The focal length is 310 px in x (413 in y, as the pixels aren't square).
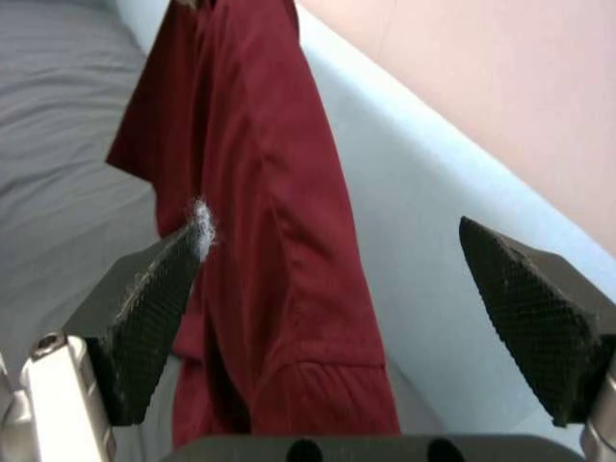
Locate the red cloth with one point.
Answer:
(260, 241)

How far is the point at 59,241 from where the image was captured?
60.2cm

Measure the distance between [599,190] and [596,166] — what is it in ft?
0.10

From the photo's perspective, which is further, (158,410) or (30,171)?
(30,171)

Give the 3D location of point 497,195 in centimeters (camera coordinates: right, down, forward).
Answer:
(33.5, -4.7, 54.2)

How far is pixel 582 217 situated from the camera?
1.731 feet

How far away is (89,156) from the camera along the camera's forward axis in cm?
75.0

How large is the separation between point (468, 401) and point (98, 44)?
133.1 centimetres

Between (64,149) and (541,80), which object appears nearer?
(541,80)

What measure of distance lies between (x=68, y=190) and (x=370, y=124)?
662mm

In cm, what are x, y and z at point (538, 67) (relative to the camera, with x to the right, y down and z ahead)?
(40.1, -21.1, 53.2)

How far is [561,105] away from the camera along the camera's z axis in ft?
1.71

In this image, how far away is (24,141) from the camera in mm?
716

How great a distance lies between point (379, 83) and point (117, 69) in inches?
33.39

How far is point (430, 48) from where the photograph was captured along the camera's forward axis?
0.64 metres

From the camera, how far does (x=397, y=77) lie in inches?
27.90

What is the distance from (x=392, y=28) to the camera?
0.69 meters
